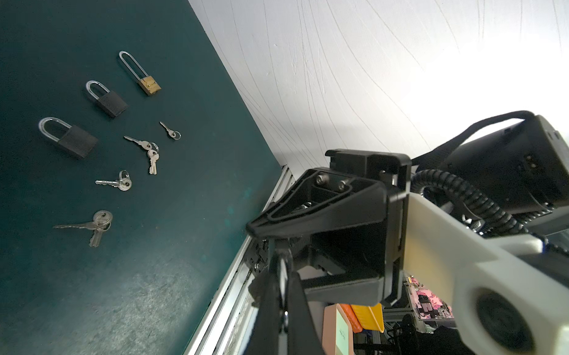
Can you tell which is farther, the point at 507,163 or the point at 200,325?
the point at 200,325

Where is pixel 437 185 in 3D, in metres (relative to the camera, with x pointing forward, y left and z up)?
(0.166, -0.120, -0.006)

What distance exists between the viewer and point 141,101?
0.34 meters

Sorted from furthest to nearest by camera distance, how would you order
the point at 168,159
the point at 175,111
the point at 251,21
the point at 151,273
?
the point at 251,21 > the point at 175,111 > the point at 168,159 > the point at 151,273

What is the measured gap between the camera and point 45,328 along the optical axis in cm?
19.3

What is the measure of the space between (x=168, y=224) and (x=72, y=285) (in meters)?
0.12

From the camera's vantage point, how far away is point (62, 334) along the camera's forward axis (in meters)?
0.20

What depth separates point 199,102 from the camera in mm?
466

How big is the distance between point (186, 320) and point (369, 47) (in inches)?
27.05

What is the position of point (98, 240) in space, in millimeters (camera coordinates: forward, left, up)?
(243, 223, -70)

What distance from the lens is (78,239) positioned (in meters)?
0.23

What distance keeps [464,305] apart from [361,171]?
0.285 ft

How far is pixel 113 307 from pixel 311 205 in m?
0.26

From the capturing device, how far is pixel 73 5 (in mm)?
291

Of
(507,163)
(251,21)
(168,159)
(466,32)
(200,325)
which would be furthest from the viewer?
(251,21)

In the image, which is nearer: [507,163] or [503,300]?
[503,300]

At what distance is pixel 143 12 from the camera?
0.40 meters

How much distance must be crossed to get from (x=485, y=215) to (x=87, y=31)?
519mm

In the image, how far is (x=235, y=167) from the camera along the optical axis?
1.667ft

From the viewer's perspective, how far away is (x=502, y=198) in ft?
0.48

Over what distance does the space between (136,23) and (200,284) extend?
466 mm

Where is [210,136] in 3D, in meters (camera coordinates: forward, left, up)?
(0.463, 0.170, 0.088)
